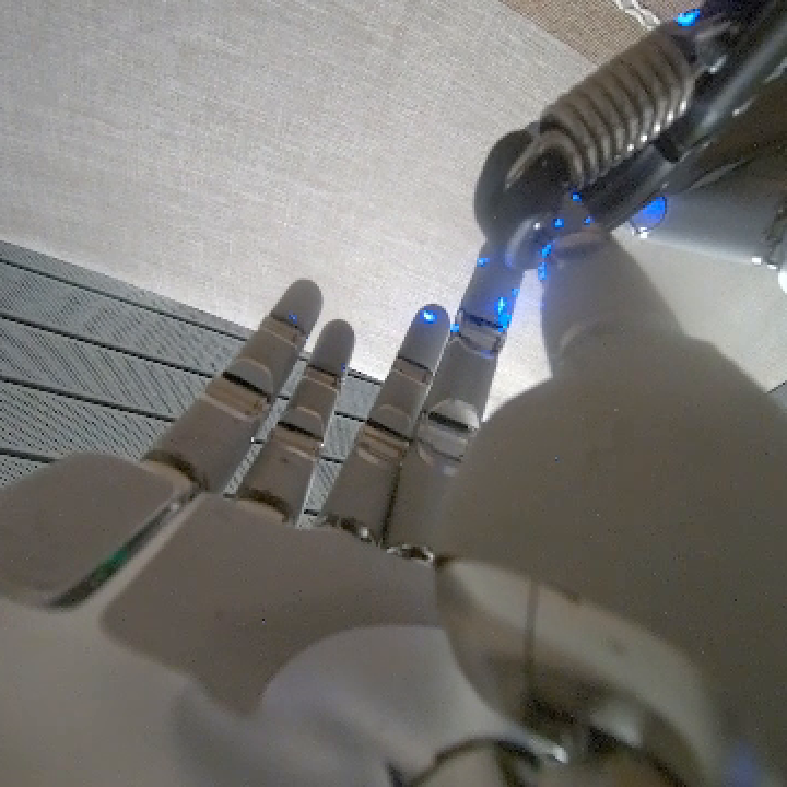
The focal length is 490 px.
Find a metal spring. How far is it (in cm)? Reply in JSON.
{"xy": [626, 101], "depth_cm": 11.5}
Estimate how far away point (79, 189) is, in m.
0.608
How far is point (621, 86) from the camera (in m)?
0.115
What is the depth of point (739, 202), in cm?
15.3
